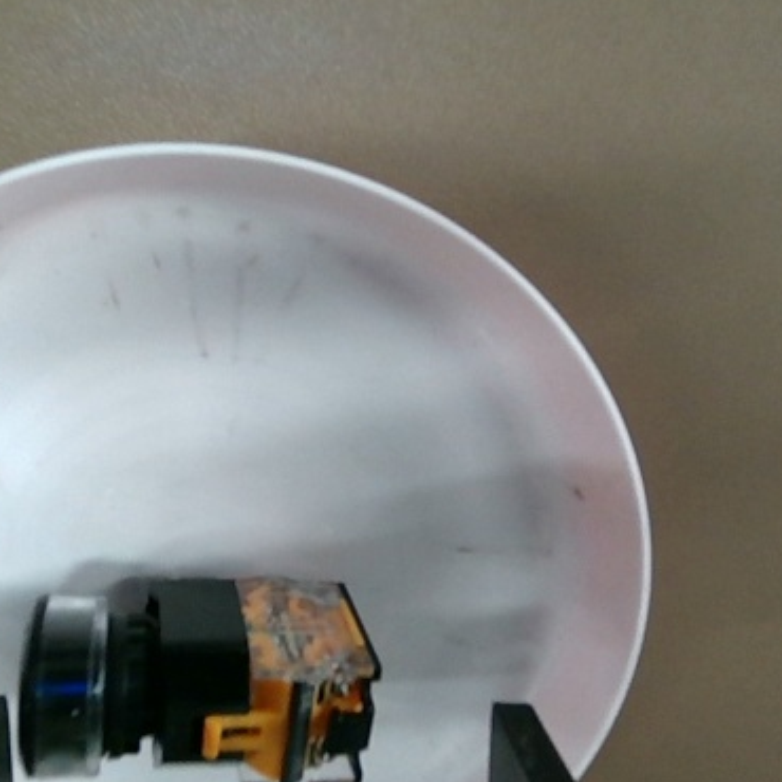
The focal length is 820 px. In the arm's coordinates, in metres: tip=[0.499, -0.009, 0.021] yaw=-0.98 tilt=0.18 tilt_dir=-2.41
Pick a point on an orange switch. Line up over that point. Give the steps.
Orange switch: at (201, 679)
Where the gripper would land: (257, 722)
Offset right in the picture ≈ -0.010 m
Offset up in the picture ≈ 0.015 m
Picture right, in the arm's axes = (cos(yaw), sin(yaw)) = (cos(-0.98), sin(-0.98)) = (0.557, -0.830)
Picture up, in the arm's axes = (-sin(yaw), cos(yaw)) = (0.830, 0.557)
Move = offset right · picture right + offset up · picture up = -0.010 · (0.557, -0.830) + 0.015 · (0.830, 0.557) = (0.007, 0.017) m
Goal = tip + move = (0.499, -0.009) + (0.007, 0.017) = (0.506, 0.008) m
Length of the move = √(0.007² + 0.017²) = 0.018 m
Lined up already (within 0.02 m)? 0.018 < 0.02, so yes
